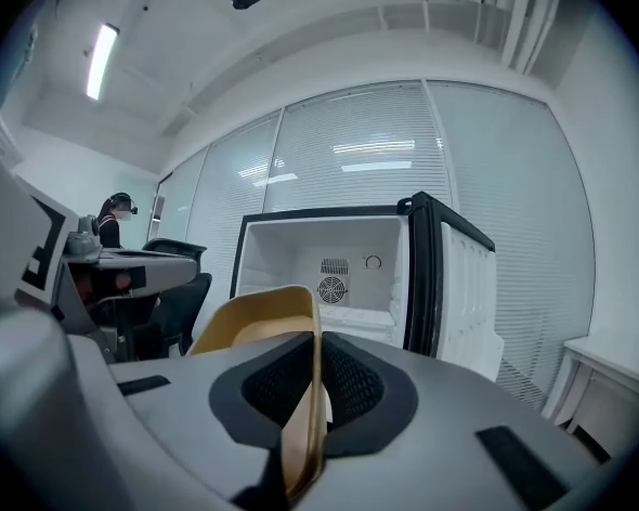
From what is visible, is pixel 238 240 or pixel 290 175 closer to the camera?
pixel 238 240

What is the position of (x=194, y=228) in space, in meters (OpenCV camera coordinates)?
(-1.233, -0.262, 1.377)

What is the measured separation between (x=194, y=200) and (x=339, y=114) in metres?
1.608

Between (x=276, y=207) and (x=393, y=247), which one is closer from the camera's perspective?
(x=393, y=247)

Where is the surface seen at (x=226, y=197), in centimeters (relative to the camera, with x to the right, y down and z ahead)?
(-75.9, -47.7, 120.0)

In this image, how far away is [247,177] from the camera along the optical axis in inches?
44.32

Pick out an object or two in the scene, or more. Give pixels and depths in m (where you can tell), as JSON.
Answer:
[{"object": "wall", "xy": [349, 69]}, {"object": "fridge", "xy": [333, 263], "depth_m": 0.528}, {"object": "person", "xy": [114, 215]}]

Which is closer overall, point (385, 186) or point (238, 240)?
point (238, 240)

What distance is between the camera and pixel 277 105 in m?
1.094

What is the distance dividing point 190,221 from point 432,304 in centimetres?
200.0

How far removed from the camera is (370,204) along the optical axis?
774 mm

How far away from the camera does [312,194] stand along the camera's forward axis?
90.1 centimetres

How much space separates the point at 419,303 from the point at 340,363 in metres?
0.197

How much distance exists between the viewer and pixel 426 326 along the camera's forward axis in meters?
0.206

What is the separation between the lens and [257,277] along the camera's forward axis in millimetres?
440

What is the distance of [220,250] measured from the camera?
1167mm

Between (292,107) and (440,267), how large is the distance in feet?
4.961

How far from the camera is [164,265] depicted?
116 mm
